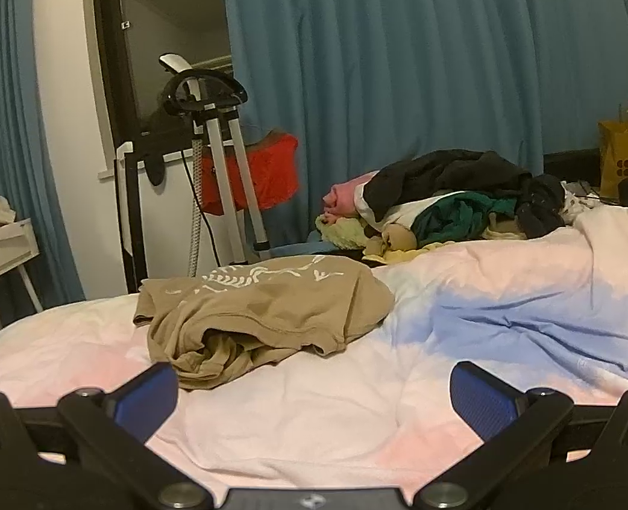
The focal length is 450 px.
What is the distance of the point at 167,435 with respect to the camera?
1.182 feet

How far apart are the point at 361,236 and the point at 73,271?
1.402m

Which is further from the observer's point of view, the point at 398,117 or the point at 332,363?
the point at 398,117

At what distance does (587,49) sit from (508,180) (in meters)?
0.877

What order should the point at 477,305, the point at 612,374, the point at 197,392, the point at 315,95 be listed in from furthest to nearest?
the point at 315,95 > the point at 477,305 > the point at 197,392 > the point at 612,374

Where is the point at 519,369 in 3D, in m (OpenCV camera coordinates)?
(0.193, 0.106, 0.377)

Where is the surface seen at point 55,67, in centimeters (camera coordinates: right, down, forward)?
(-117.8, -86.3, 166.6)

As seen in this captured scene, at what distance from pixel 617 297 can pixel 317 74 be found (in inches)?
54.91

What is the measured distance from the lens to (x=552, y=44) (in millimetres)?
1465

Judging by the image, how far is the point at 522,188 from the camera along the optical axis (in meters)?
1.240

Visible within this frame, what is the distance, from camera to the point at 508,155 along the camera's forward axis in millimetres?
1600

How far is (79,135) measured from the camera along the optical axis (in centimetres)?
176.5

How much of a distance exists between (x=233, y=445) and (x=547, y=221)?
1132mm

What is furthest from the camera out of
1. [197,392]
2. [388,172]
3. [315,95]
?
[315,95]

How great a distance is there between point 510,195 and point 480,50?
0.655 meters

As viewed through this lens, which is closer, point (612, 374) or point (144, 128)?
point (612, 374)

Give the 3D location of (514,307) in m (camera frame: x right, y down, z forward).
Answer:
(0.235, 0.061, 0.484)

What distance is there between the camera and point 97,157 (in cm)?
179.4

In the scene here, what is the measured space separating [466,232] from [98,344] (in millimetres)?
1002

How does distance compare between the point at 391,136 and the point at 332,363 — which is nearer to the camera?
the point at 332,363

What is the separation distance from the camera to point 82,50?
165.2cm

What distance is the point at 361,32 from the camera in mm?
1519

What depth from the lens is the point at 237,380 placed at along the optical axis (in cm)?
42.9
